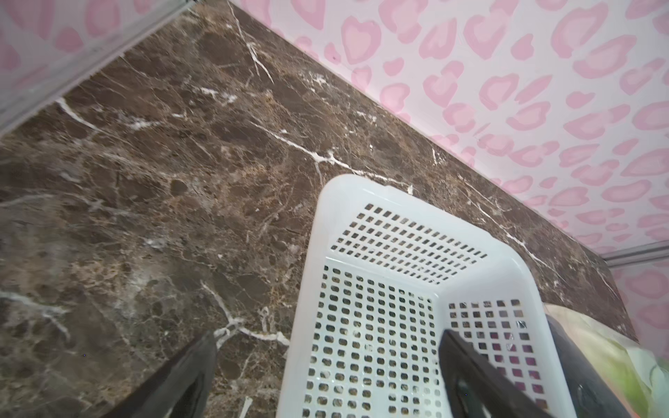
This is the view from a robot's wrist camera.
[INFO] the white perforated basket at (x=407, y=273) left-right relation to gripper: right
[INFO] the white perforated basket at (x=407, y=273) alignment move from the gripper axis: right: 0.102 m, then down: 0.106 m
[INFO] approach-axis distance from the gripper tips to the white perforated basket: 0.158 m
